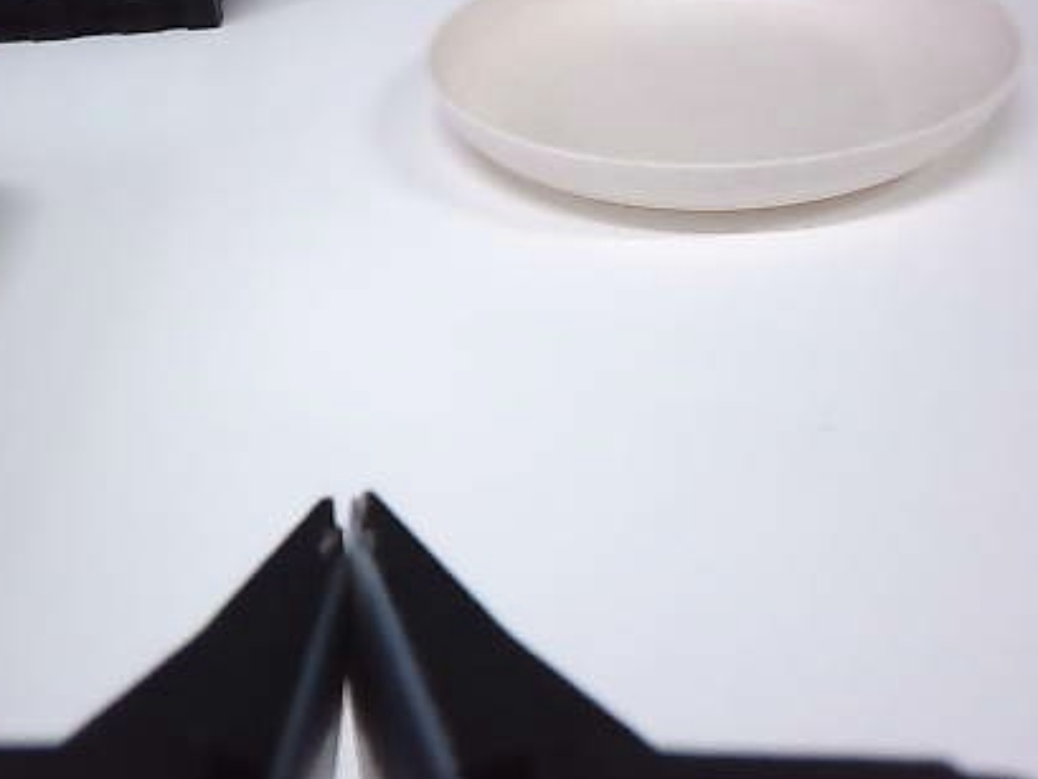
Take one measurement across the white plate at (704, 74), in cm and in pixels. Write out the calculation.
Actual span: about 19.3 cm
Edges: (435, 76), (1016, 76)
Apparent span = 1016 - 435 = 581 px
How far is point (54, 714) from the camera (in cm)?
24.3
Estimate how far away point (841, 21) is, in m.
0.459
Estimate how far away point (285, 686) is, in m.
0.086
